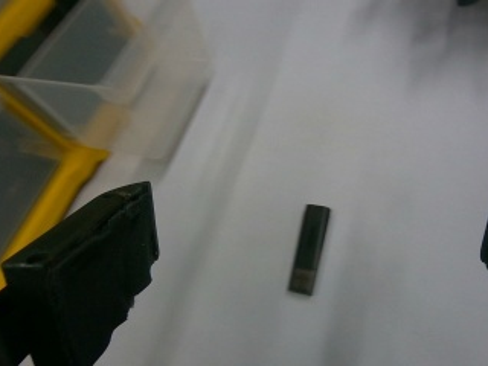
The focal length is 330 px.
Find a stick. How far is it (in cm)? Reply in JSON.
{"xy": [310, 249], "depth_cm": 22.2}
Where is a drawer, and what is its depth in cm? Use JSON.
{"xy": [118, 84], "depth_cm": 19.6}
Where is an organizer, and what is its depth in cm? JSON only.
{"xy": [49, 199], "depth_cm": 25.6}
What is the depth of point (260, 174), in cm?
26.5
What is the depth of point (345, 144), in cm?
26.6
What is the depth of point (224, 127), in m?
0.294
